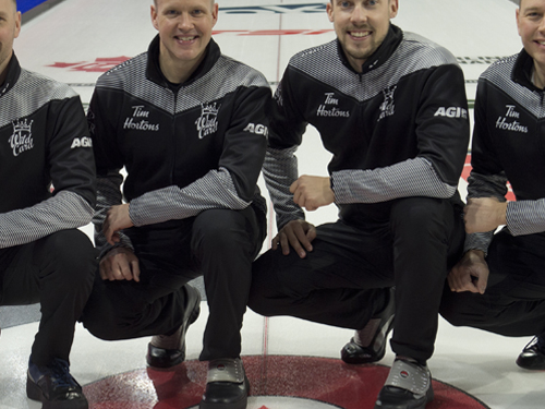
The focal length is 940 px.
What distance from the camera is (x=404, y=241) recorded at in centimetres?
237

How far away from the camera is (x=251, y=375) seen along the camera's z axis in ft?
8.62

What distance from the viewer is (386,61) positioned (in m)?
2.61

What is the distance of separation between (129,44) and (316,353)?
586 cm

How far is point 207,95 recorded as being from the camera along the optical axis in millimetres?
2607

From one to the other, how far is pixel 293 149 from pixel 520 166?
657 mm

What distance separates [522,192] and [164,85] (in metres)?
1.03

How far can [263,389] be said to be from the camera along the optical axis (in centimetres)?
254

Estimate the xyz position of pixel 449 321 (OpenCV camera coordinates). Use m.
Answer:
(0.48, 0.32, 2.59)

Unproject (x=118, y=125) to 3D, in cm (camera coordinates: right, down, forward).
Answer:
(-43, -22, 263)

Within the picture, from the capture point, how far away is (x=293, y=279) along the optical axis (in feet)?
8.40

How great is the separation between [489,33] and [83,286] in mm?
6542

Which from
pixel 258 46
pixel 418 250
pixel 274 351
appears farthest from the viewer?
pixel 258 46

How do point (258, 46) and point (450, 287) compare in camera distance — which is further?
point (258, 46)

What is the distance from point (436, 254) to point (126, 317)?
32.7 inches

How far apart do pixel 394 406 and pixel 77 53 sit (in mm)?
6033

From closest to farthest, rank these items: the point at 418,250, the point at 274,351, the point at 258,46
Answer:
the point at 418,250 < the point at 274,351 < the point at 258,46

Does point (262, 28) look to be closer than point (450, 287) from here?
No

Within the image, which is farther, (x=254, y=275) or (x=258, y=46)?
(x=258, y=46)

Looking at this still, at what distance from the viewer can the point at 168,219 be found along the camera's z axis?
2550mm

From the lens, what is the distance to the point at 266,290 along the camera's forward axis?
8.36 ft

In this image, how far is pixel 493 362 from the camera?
2708 millimetres

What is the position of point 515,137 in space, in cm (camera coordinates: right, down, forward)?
(65, -18, 254)
